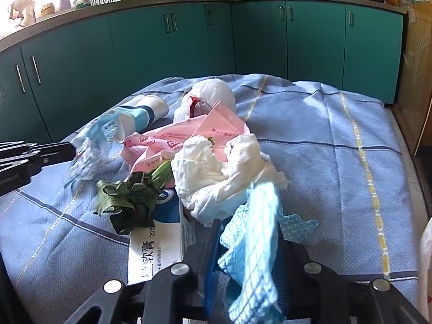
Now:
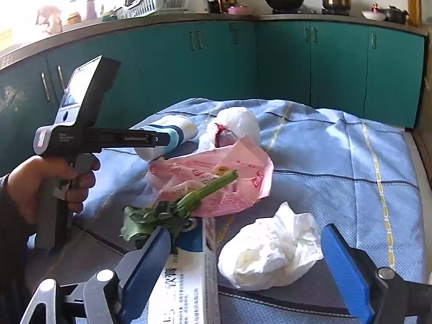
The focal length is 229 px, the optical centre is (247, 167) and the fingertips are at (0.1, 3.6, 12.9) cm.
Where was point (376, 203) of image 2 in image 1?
[358, 168]
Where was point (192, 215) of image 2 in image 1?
[168, 186]
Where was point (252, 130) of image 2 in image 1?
[227, 99]
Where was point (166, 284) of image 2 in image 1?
[143, 258]
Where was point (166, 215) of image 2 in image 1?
[139, 186]
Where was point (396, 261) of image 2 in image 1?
[384, 225]
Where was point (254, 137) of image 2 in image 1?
[229, 106]
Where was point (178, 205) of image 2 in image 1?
[153, 176]
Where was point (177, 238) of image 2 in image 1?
[153, 210]
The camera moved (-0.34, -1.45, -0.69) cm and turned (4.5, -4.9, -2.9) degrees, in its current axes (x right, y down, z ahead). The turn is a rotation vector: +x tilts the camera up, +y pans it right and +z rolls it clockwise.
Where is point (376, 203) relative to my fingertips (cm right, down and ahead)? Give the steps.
In image 1: (358, 168)
Lens distortion: too large to triangulate
Depth ≈ 21.9 cm
Right of the camera ≈ 13.9 cm
Down from the camera ≈ 3.9 cm
Offset = (right, down, depth) − fingertips = (13.9, 3.9, 21.9) − (0.1, 3.6, 12.9) = (13.8, 0.3, 9.0) cm
Would closing now pinch that exact spot? no
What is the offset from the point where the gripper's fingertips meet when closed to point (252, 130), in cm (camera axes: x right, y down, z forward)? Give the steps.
In image 1: (227, 99)
Lens distortion: too large to triangulate
Depth ≈ 29.3 cm
Right of the camera = (x − centre x) × depth / focal length = (252 − 247) × 29.3 / 229 = 0.6 cm
Down from the camera = (y − centre y) × depth / focal length = (130 − 167) × 29.3 / 229 = -4.7 cm
Offset = (right, down, depth) − fingertips = (0.6, -4.7, 29.3) − (0.1, 3.6, 12.9) = (0.5, -8.3, 16.4) cm
Would closing now pinch that exact spot? no
